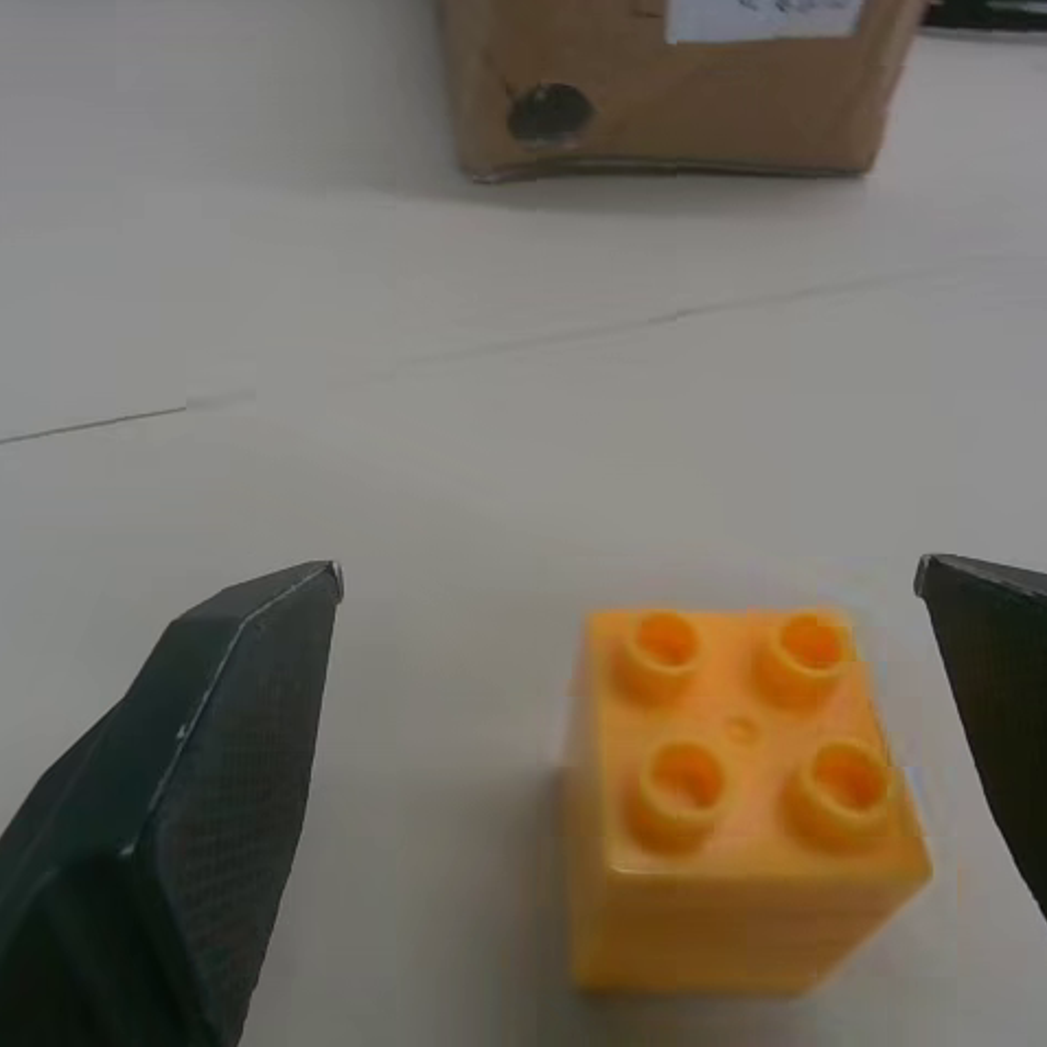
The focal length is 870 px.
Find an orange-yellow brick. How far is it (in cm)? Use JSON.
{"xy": [737, 789], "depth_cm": 8.9}
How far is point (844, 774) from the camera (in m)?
0.09
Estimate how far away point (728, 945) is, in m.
0.10
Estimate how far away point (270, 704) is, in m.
0.08
